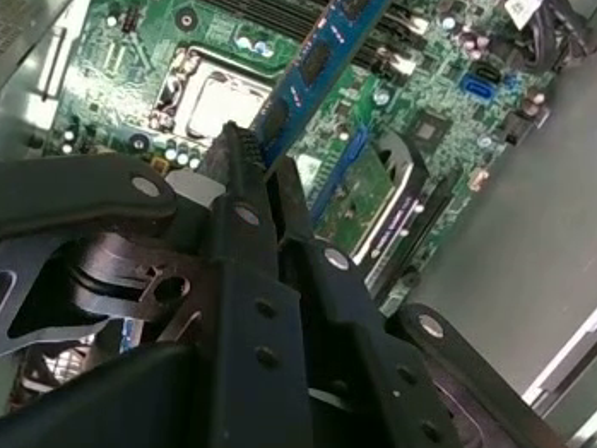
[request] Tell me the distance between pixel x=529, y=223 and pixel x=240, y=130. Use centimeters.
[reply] 23.7 centimeters
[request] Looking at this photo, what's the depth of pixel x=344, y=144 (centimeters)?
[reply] 38.8 centimeters
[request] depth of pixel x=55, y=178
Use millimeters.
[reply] 102 millimeters
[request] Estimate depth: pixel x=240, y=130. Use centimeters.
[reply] 17.3 centimeters
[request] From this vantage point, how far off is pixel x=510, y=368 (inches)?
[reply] 13.6 inches
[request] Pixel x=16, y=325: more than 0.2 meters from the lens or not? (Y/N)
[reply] N
